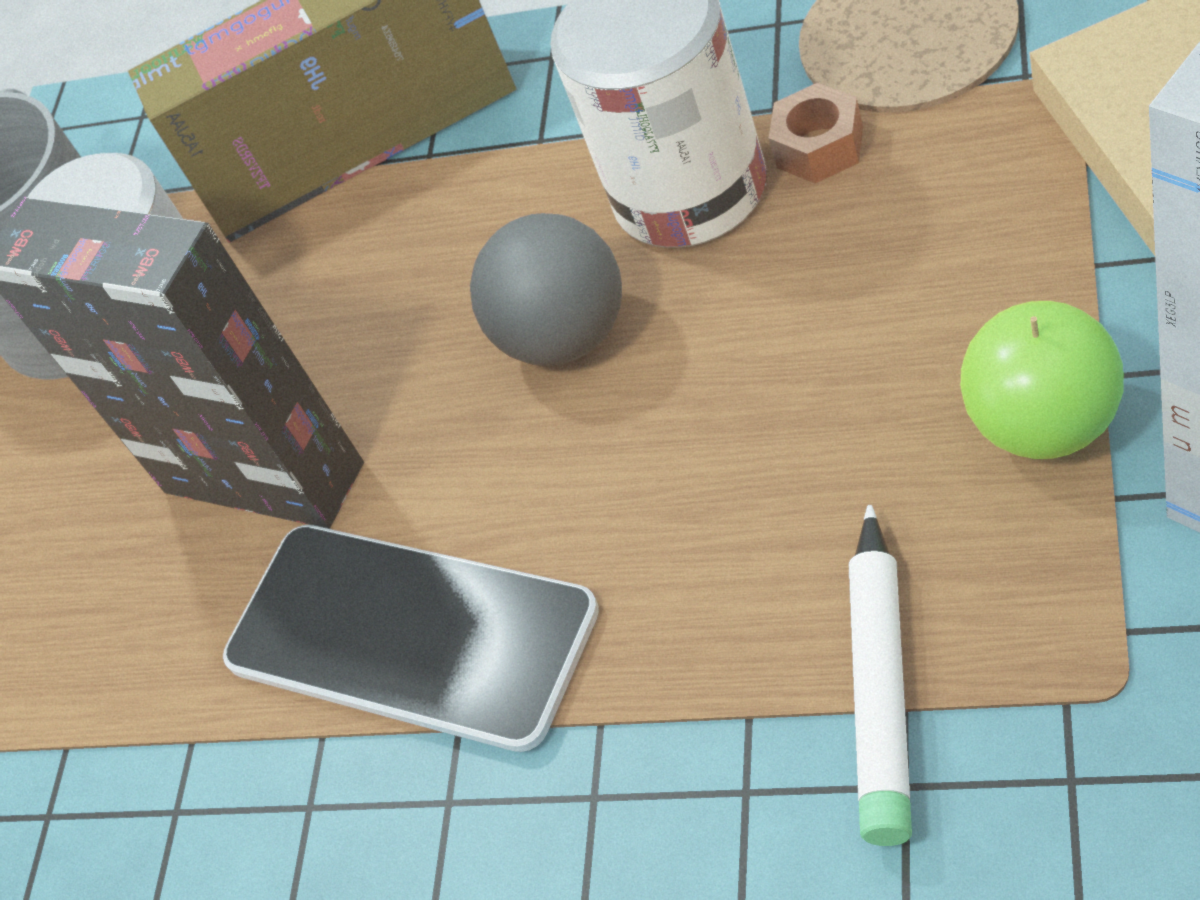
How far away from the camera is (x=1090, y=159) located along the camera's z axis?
2.639 feet

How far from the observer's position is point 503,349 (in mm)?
802

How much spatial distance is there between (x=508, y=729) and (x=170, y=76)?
36.7 centimetres

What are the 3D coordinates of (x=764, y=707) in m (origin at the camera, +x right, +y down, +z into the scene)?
(0.063, 0.098, 0.703)

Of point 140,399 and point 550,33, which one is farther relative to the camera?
point 550,33

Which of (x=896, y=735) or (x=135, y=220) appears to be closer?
(x=896, y=735)

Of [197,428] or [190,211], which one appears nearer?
[197,428]

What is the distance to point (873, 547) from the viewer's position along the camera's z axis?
2.336 ft

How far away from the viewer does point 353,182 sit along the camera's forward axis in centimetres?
93.4

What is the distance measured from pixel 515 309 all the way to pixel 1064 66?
10.48 inches

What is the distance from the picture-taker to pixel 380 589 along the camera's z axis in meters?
0.773

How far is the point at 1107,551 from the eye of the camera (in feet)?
2.304

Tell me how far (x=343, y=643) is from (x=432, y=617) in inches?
1.54

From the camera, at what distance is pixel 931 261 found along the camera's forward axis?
0.805 meters

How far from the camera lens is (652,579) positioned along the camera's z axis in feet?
2.460

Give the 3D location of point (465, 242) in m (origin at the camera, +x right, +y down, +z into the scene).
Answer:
(-0.065, -0.100, 0.888)

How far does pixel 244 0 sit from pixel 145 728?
5.348 ft
